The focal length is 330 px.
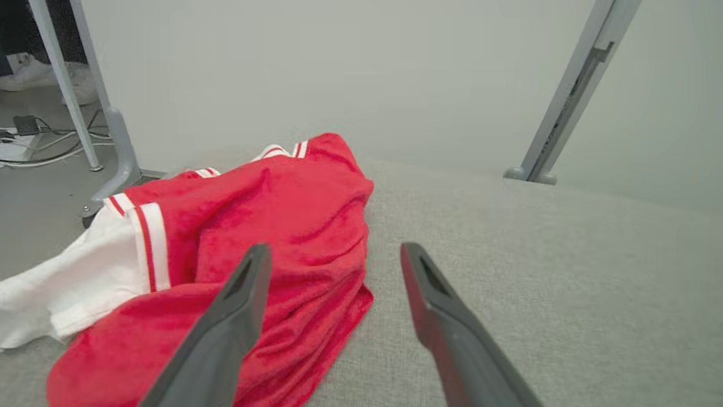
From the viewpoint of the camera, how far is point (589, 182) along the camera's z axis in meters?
0.749

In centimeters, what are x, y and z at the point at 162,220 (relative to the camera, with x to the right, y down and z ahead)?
(-11.9, 1.0, 18.9)

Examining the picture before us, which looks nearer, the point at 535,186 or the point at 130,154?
the point at 535,186

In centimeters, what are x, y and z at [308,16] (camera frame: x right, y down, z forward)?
(-10.0, -34.9, 60.8)

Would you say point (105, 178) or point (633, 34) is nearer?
point (633, 34)

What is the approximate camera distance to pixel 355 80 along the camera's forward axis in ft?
2.199

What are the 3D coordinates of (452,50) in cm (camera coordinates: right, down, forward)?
(16.9, -28.4, 62.1)

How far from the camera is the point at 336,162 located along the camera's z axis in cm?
32.9

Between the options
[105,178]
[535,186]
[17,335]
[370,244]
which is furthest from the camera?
[105,178]

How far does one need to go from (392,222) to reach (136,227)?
0.193m

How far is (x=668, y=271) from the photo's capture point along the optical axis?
0.282 m

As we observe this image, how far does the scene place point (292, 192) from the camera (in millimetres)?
235

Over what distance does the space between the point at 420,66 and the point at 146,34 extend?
22.29 inches

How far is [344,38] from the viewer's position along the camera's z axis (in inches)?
24.62

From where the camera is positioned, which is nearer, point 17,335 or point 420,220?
point 17,335

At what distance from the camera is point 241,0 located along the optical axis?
60.1 centimetres

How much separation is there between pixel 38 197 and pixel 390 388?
1235 mm

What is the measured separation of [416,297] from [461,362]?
23 millimetres

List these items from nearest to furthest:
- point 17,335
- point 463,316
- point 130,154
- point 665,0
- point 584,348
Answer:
point 463,316, point 17,335, point 584,348, point 665,0, point 130,154

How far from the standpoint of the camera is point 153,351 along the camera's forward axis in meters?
0.149

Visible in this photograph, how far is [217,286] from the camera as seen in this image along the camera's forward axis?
158mm

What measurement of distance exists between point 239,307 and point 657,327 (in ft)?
0.931

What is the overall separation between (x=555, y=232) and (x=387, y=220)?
15.8 centimetres
